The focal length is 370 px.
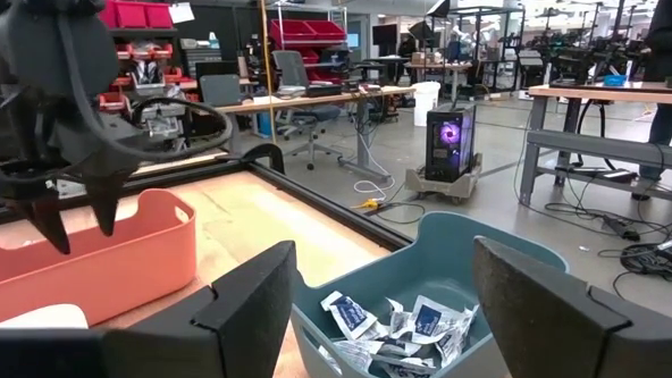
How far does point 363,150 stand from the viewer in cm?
359.2

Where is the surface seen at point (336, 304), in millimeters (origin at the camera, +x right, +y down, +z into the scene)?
(1, 97, 304)

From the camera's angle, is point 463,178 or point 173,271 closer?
point 173,271

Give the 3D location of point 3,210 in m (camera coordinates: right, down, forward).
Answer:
(-0.537, 0.035, 0.599)

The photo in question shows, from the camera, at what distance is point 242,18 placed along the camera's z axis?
4.556m

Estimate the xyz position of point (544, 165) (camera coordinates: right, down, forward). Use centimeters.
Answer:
(166.9, -19.1, 287.0)

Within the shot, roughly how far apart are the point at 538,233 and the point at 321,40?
14.150 feet

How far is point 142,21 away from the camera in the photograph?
2225 millimetres

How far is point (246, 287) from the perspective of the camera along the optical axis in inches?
2.86

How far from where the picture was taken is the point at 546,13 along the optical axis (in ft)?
15.546

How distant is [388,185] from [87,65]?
3097 mm

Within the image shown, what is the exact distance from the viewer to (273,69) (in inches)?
145.25

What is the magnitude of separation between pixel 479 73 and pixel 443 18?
3.148 feet

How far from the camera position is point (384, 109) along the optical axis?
5.322 m

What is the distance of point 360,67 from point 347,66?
19.8 cm

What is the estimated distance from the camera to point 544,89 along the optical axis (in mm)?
2256

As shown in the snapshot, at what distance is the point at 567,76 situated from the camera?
8.444ft

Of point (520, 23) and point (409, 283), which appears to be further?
point (520, 23)

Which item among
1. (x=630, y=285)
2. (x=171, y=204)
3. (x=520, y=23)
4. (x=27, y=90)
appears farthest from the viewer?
(x=520, y=23)

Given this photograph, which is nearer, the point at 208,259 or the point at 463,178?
the point at 208,259

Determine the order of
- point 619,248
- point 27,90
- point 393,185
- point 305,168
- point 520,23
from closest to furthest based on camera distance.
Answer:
point 27,90, point 619,248, point 393,185, point 305,168, point 520,23

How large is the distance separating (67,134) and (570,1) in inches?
235.54

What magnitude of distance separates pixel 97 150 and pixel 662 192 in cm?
294.0
